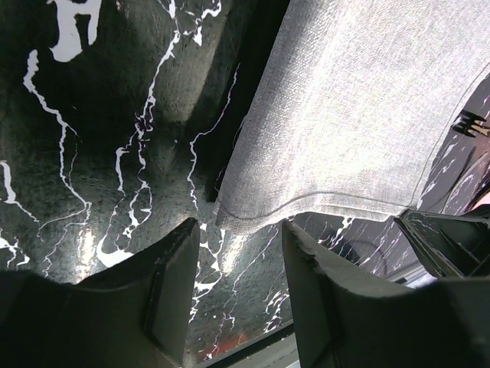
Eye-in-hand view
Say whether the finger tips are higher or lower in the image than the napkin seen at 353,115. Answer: Lower.
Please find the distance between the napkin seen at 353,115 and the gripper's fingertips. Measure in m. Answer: 0.108 meters.
